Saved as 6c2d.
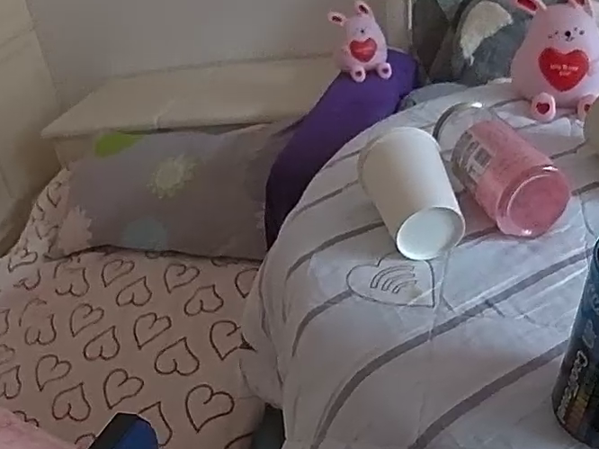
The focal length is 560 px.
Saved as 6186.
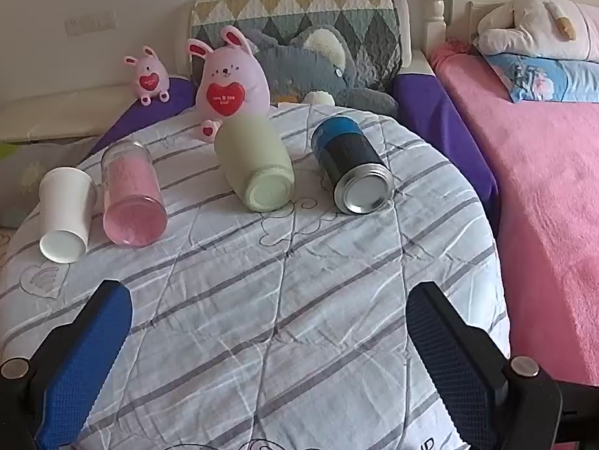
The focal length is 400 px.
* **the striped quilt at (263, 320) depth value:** 318 millimetres
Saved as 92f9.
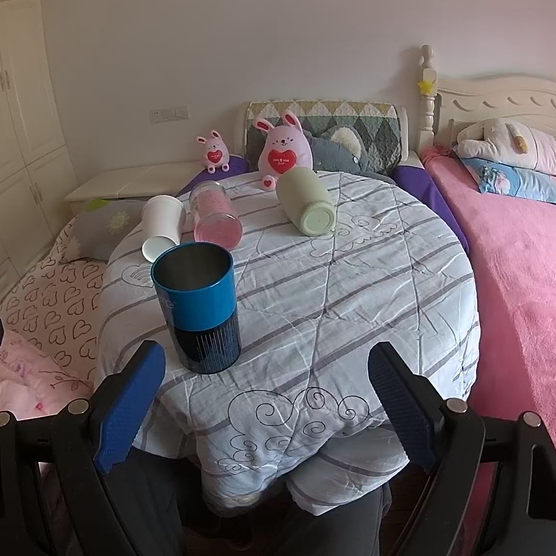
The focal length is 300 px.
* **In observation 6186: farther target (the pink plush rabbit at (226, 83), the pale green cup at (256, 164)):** the pink plush rabbit
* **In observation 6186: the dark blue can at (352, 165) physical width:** 59 millimetres
